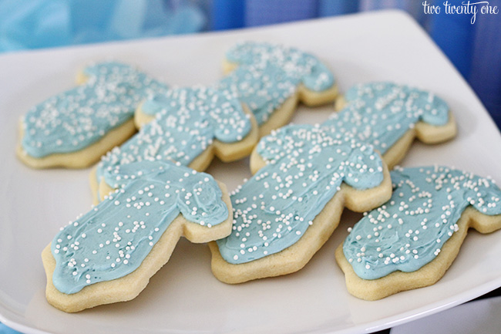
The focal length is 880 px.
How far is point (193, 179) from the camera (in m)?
0.365
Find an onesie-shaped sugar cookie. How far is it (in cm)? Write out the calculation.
Pixel: (132, 234)
Edge pixels: (46, 292), (213, 180)
Apparent size = √((213 − 46)² + (292 − 180)²) = 201 px
Real size ≈ 8.0 cm
Depth = focal length × real size ÷ apparent size = 880 × 8.0 ÷ 201 = 35.0 cm
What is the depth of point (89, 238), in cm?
34.6
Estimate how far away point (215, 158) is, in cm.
41.2
